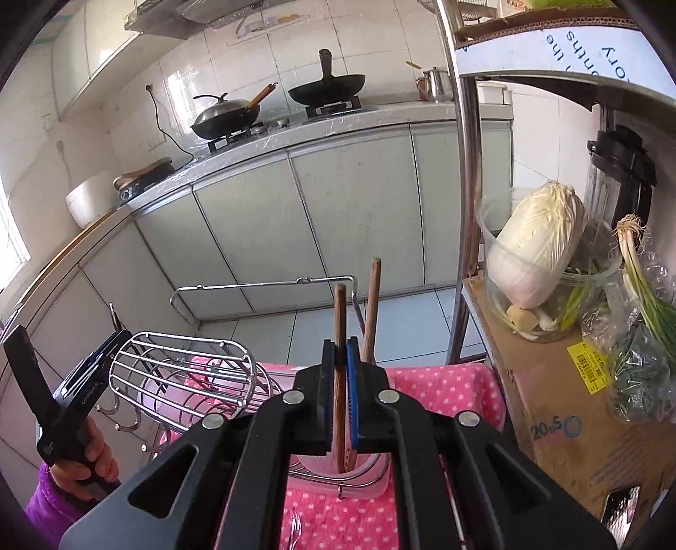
How much distance separates the camera from the spot at pixel 289,256? Report lengths in m. Just the number.
=> 1.012
Compared with the spot at pixel 506,265, is the spot at pixel 437,87 closer to the camera?
=> No
Is the spot at pixel 395,339 farther from the camera than the spot at pixel 544,287?
=> Yes
